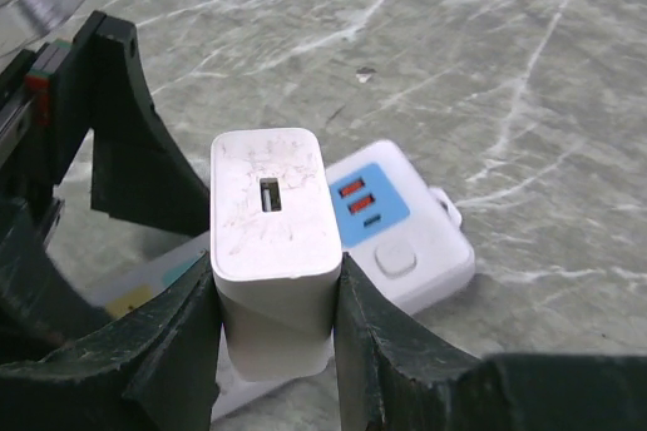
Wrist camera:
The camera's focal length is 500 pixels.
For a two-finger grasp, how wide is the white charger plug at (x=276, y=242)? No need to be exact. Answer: 3 centimetres
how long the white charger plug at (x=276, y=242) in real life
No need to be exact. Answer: 8 centimetres
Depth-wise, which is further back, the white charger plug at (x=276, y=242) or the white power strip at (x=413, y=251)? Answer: the white power strip
